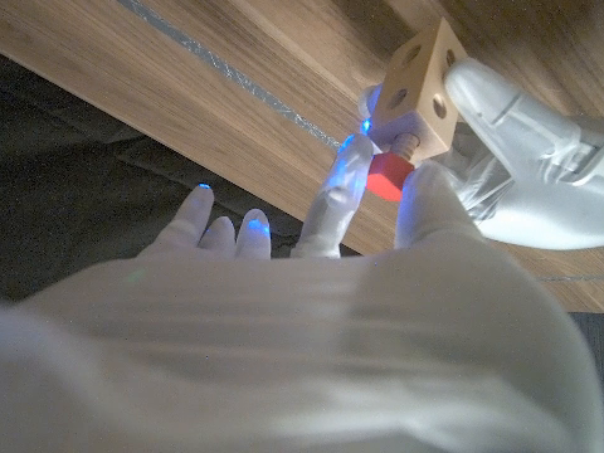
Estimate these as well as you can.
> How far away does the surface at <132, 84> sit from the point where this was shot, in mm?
It's 395 mm away.
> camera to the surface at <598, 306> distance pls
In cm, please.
About 68.2 cm.
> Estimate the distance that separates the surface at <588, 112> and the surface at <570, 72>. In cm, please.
Best guess: 5.3 cm.
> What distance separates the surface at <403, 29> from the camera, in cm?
About 26.1 cm.
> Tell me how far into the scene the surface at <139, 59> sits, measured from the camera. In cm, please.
35.3 cm from the camera.
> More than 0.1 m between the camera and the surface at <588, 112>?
yes
